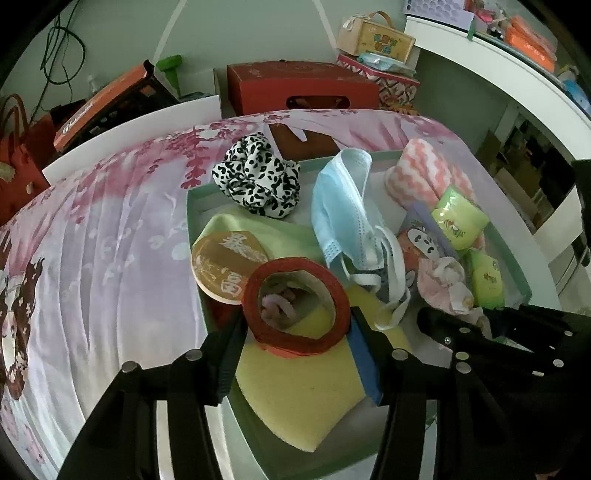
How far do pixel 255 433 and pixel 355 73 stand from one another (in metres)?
0.712

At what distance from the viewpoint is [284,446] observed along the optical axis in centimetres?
10.6

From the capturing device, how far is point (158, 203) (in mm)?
206

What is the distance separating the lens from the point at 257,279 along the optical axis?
118mm

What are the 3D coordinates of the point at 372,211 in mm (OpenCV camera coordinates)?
(49, -27, 136)

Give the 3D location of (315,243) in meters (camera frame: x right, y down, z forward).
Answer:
(0.014, -0.007, 0.157)

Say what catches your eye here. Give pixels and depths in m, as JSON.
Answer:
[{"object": "red tape roll", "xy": [296, 305], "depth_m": 0.137}, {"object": "mint green tray", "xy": [192, 207], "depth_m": 0.178}, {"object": "leopard scrunchie", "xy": [259, 181], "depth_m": 0.163}]

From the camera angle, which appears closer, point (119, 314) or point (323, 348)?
point (323, 348)

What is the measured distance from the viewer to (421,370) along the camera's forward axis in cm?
6.3

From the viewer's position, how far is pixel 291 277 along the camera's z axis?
128 mm

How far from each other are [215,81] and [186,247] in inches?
21.55

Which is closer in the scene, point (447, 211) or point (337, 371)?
point (337, 371)

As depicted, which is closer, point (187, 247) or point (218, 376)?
point (218, 376)

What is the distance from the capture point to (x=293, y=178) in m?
0.173

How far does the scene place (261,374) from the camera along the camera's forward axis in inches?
4.19

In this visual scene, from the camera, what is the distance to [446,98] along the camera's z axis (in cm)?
70.5

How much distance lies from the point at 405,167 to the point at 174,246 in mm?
225

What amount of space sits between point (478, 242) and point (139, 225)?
0.328 m
